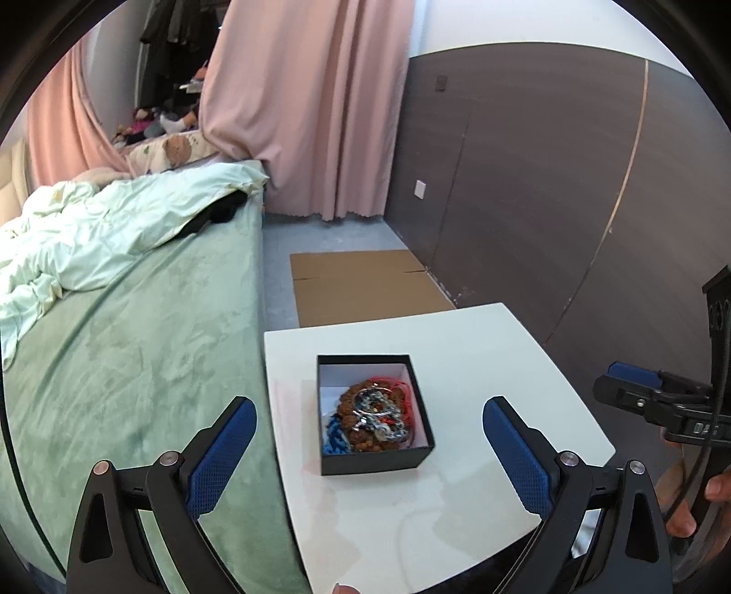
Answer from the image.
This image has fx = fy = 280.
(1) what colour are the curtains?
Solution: pink
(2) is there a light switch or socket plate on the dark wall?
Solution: yes, there is
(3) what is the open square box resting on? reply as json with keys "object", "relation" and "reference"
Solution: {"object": "open square box", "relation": "on", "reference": "white table"}
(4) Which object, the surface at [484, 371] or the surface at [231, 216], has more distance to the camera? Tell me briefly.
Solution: The surface at [231, 216], by depth.
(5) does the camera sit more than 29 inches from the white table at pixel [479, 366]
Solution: No.
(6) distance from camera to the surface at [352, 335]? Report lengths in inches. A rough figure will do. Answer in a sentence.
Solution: Its depth is about 16 inches.
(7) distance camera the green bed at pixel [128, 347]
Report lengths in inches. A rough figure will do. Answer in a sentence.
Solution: I'd estimate 12 inches.
